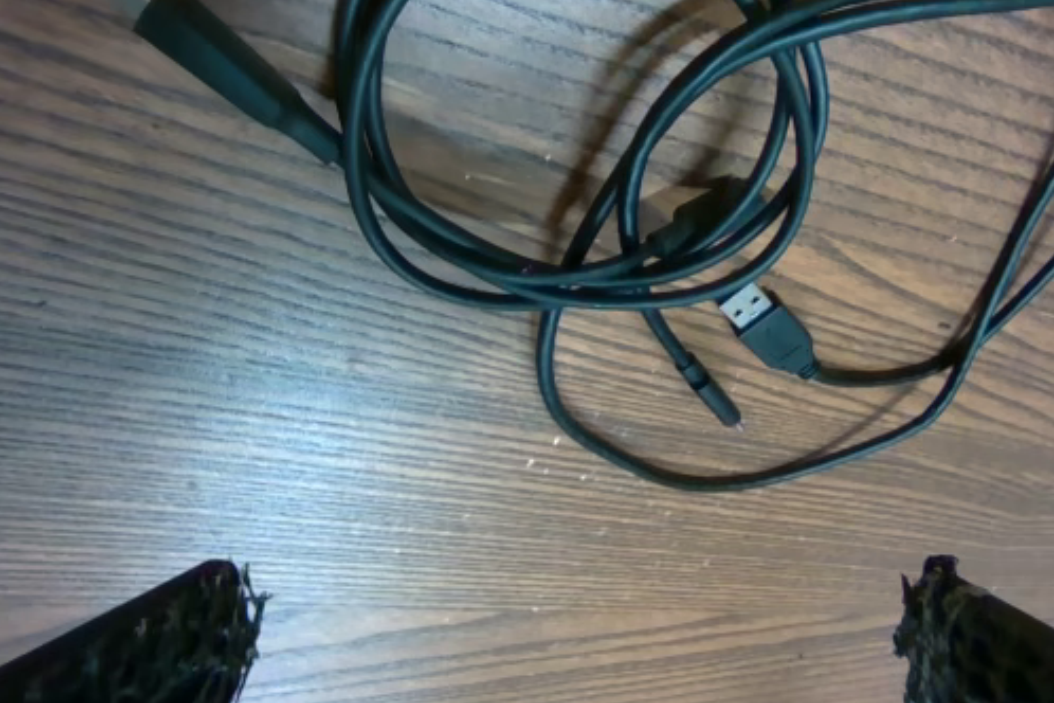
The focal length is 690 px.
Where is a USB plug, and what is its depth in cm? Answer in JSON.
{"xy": [769, 329], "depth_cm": 19.9}
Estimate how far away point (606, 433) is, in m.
0.22
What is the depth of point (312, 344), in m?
0.17
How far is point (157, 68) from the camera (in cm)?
12.9
